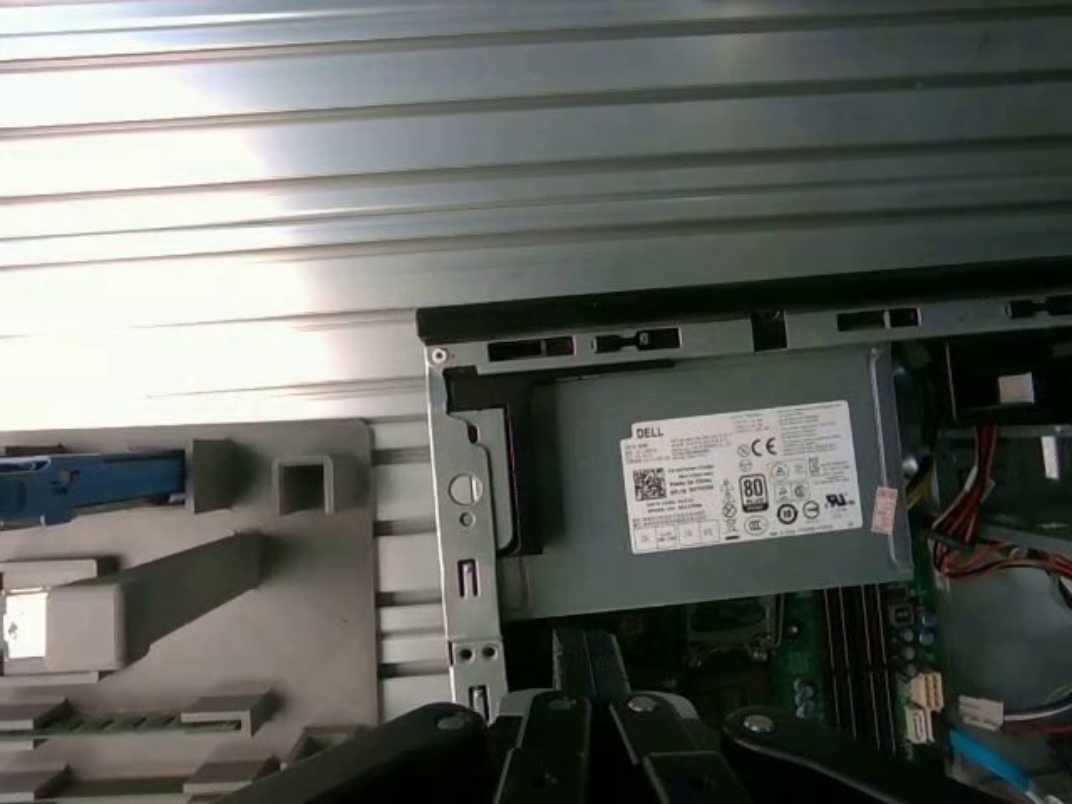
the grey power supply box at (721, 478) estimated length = 12.1 cm
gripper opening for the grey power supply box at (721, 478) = 7.9 cm
